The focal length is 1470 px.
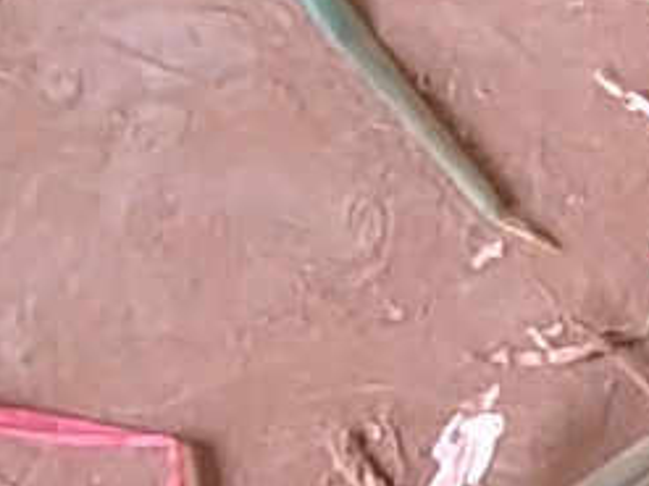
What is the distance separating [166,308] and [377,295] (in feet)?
0.28

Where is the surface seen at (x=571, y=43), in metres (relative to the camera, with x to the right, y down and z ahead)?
(0.106, -0.086, 0.625)

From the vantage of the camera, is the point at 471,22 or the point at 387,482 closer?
the point at 387,482

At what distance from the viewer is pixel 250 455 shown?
0.58m

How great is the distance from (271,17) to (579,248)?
0.17 m

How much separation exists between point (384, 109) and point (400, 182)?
0.03 m

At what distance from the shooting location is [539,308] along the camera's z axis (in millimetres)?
588

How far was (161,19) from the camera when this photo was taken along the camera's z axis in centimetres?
65.4

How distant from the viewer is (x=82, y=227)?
627 mm

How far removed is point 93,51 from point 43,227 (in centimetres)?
8.2

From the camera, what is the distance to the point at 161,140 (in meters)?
0.64

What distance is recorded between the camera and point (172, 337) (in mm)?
603

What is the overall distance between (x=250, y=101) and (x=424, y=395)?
15.0cm

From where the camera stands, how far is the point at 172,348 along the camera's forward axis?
0.60m

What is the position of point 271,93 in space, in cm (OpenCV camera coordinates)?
(-2.2, -6.5, 63.5)

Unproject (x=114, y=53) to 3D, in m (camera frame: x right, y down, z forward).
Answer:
(-0.092, -0.083, 0.653)

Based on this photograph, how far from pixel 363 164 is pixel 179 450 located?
139mm

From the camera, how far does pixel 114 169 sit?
63.5cm

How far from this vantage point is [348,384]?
0.59m
